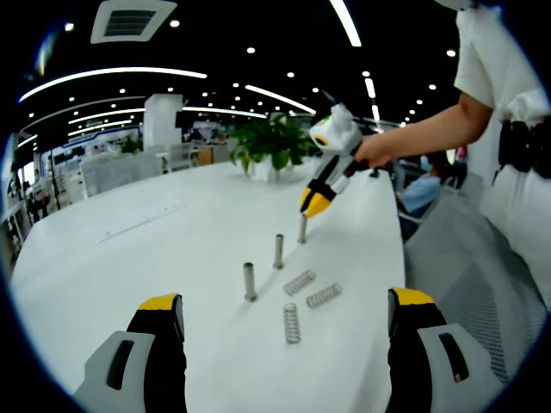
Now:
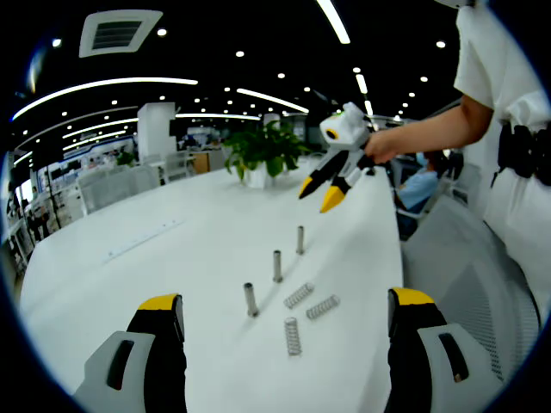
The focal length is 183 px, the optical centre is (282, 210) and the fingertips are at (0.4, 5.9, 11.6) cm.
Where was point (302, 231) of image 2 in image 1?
[305, 221]
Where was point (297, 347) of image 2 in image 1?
[296, 335]
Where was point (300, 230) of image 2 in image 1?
[303, 219]
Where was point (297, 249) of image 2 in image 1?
[299, 238]
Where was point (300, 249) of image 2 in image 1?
[301, 238]
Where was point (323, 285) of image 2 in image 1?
[324, 273]
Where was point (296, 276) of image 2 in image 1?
[297, 264]
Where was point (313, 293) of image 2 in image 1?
[315, 281]
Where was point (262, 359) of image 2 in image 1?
[258, 345]
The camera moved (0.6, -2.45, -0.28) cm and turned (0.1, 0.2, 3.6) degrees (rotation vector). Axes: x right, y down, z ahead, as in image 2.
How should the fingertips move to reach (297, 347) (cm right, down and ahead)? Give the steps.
Same point in image 1: (296, 335)
Lens distortion: too large to triangulate
Depth by eye ≈ 17.3 cm
Right of the camera ≈ 1.7 cm
Down from the camera ≈ 16.4 cm
Offset = (right, down, depth) − fingertips = (1.7, 16.4, 17.3) − (0.4, 5.9, 11.6) = (1.3, 10.5, 5.7) cm
Between the fingers? no
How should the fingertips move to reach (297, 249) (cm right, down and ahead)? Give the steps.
Same point in image 1: (299, 238)
Lens distortion: small
With the camera's turn undone = (299, 238) rotated by (-0.1, -0.2, -3.6) degrees = (300, 237)
Shift in y = 237 − 249 = -12 px
Pixels from centre = 237 − 210 = 27 px
Depth = (focal length × move down − pixels from centre × move ahead) ÷ shift = (183 × (-2.45) − 27 × (-0.28)) ÷ (-12) = (-448.35 − (-7.56)) ÷ (-12) = -440.79 ÷ (-12) = 36.7 cm
Right of the camera ≈ 3.0 cm
Down from the camera ≈ 8.0 cm
Offset = (right, down, depth) − fingertips = (3.0, 8.0, 36.7) − (0.4, 5.9, 11.6) = (2.6, 2.1, 25.1) cm
Between the fingers? no
